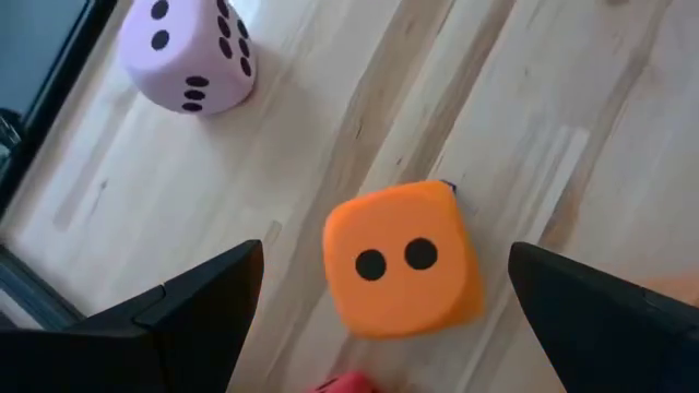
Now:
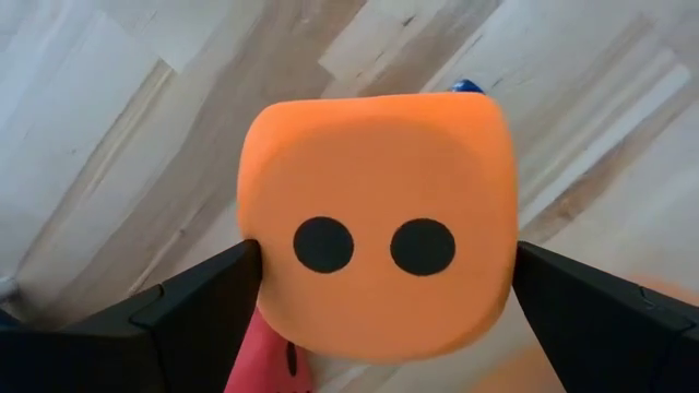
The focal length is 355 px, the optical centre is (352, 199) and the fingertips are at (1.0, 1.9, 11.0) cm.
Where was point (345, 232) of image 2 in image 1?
[380, 255]
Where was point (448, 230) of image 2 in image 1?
[431, 241]
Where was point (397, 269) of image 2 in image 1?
[410, 268]
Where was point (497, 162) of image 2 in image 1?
[446, 203]
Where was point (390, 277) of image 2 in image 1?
[408, 274]
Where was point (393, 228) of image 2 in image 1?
[404, 246]
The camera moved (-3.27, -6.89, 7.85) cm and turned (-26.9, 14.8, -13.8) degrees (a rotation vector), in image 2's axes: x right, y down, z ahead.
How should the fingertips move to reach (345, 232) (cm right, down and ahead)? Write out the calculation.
Same point in image 1: (380, 255)
Lens distortion: small
Without the rotation = (380, 255) rotated by (26.9, -14.8, 13.8) degrees = (292, 78)
Parallax in y = 78 - 232 = -154 px
Pixels from centre = 78 - 199 = -121 px
Depth = (focal length * move down - pixels from centre * move ahead) / parallax = (355 * (-6.89) - (-121) * 7.85) / (-154) = (-2445.95 - (-949.85)) / (-154) = -1496.1 / (-154) = 9.7 cm
Right of the camera = (x - centre x) * depth / focal length = (345 - 352) * 9.7 / 355 = -0.2 cm
Down from the camera = (y - centre y) * depth / focal length = (232 - 199) * 9.7 / 355 = 0.9 cm
From the fingertips = (right, down, depth) - fingertips = (-0.2, 0.9, 9.7) - (1.0, 1.9, 11.0) = (-1.2, -1.0, -1.3) cm
Would closing now pinch that exact spot? maybe
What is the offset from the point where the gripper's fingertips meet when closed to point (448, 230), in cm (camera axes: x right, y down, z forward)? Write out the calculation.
Same point in image 1: (431, 241)
Lens distortion: small
Without the rotation = (431, 241) rotated by (26.9, -14.8, 13.8) degrees = (347, 78)
Parallax in y = 78 - 230 = -152 px
Pixels from centre = 78 - 199 = -121 px
Depth = (focal length * move down - pixels from centre * move ahead) / parallax = (355 * (-6.89) - (-121) * 7.85) / (-152) = (-2445.95 - (-949.85)) / (-152) = -1496.1 / (-152) = 9.8 cm
Right of the camera = (x - centre x) * depth / focal length = (448 - 352) * 9.8 / 355 = 2.7 cm
Down from the camera = (y - centre y) * depth / focal length = (230 - 199) * 9.8 / 355 = 0.9 cm
From the fingertips = (right, down, depth) - fingertips = (2.7, 0.9, 9.8) - (1.0, 1.9, 11.0) = (1.7, -1.0, -1.2) cm
Would closing now pinch that exact spot? maybe
